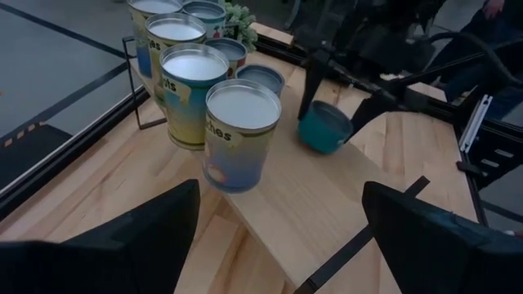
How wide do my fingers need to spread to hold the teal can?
5.9 centimeters, roughly.
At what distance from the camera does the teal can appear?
Approximately 32.6 centimeters.
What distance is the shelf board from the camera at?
29.6 centimeters from the camera.
